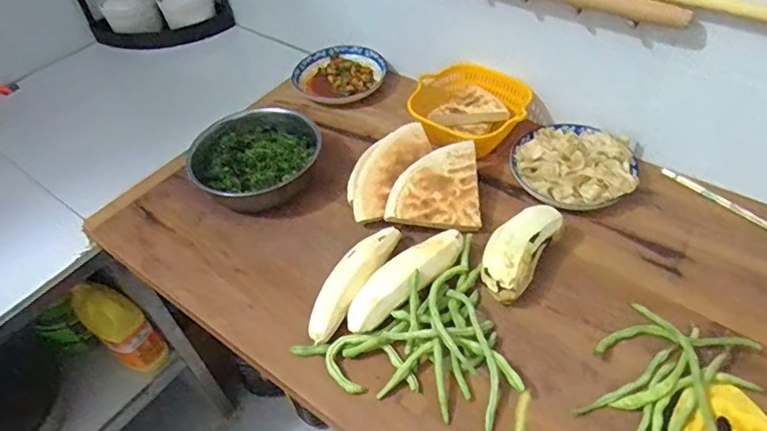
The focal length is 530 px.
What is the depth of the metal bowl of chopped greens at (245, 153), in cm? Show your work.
Opposite edges: (186, 152), (319, 152)
True span: about 21.1 cm
Span in pixels = 319 - 186 = 133 px
Depth = focal length * true span / span in pixels = 530 * 21.1 / 133 = 84.1 cm
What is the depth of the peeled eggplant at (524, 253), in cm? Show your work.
Opposite edges: (550, 206), (492, 296)
True span: about 13.6 cm
Span in pixels = sqrt((550 - 492)^2 + (296 - 206)^2) = 107 px
Depth = focal length * true span / span in pixels = 530 * 13.6 / 107 = 67.4 cm
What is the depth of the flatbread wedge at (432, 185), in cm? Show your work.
Opposite edges: (384, 210), (480, 210)
True span: about 13.7 cm
Span in pixels = 480 - 384 = 96 px
Depth = focal length * true span / span in pixels = 530 * 13.7 / 96 = 75.6 cm
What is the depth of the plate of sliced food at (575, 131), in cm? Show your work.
Opposite edges: (509, 165), (638, 165)
True span: about 19.1 cm
Span in pixels = 638 - 509 = 129 px
Depth = focal length * true span / span in pixels = 530 * 19.1 / 129 = 78.5 cm
